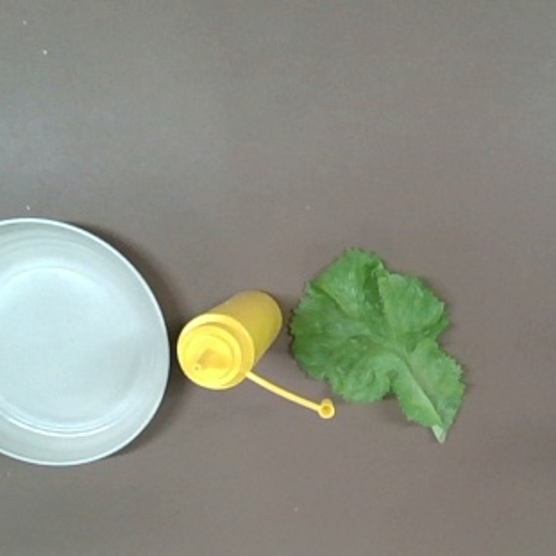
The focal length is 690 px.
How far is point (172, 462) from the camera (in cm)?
58.9
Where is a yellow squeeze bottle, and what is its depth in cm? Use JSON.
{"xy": [220, 345], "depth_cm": 41.0}
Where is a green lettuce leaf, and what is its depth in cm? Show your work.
Location: (367, 322)
Endpoints: (302, 298), (462, 378)
Apparent size = sqrt((462 - 302)^2 + (378 - 298)^2) = 179 px
Physical size: about 14.3 cm
Distance from the camera = focal length * physical size / apparent size = 690 * 14.3 / 179 = 55.1 cm
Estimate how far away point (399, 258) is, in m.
0.55
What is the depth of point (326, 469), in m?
0.59
